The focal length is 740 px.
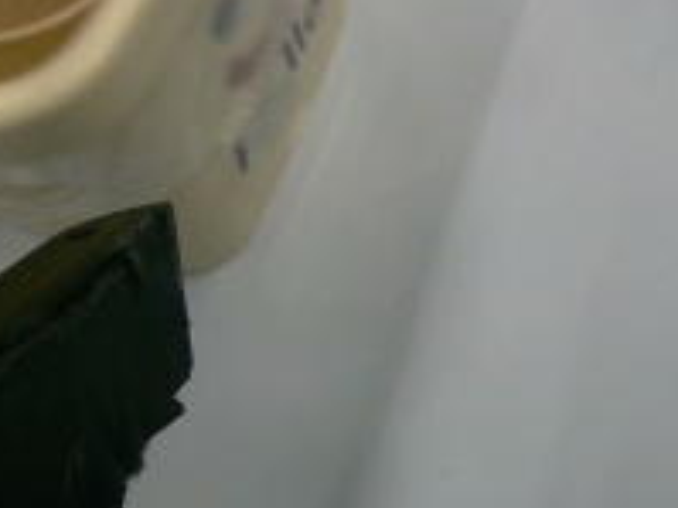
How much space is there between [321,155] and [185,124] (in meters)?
0.108

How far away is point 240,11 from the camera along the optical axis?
195mm

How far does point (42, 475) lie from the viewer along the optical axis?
0.072 meters

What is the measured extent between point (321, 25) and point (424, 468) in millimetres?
163

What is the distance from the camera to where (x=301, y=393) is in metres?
0.271

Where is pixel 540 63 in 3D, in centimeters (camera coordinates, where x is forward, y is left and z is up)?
(29.6, -8.3, 8.0)

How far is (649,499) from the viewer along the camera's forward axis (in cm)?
24.7

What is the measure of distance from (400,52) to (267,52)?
0.306 feet

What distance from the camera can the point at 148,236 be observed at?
89 millimetres

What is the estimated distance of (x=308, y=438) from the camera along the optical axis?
0.267 meters

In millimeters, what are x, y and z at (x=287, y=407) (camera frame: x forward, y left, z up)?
(270, 16, -53)

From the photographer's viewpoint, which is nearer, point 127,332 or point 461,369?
point 127,332

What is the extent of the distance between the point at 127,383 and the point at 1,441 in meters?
0.017

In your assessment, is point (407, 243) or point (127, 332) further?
point (407, 243)

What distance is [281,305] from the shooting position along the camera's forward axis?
0.280 metres

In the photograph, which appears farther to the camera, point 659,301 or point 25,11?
point 25,11

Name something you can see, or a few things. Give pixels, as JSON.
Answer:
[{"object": "bin", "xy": [49, 56]}]

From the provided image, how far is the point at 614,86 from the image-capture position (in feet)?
0.948
